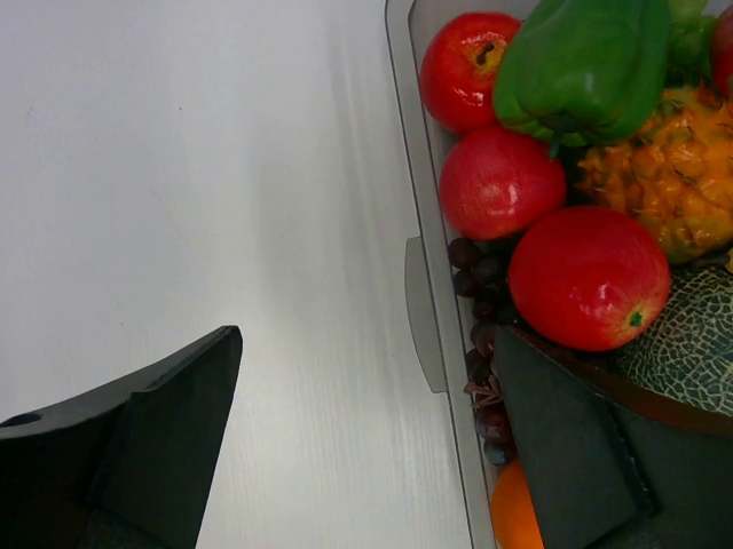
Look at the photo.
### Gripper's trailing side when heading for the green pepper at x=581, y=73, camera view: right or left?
left

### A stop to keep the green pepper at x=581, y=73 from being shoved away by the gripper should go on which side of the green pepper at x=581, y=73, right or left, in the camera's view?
right

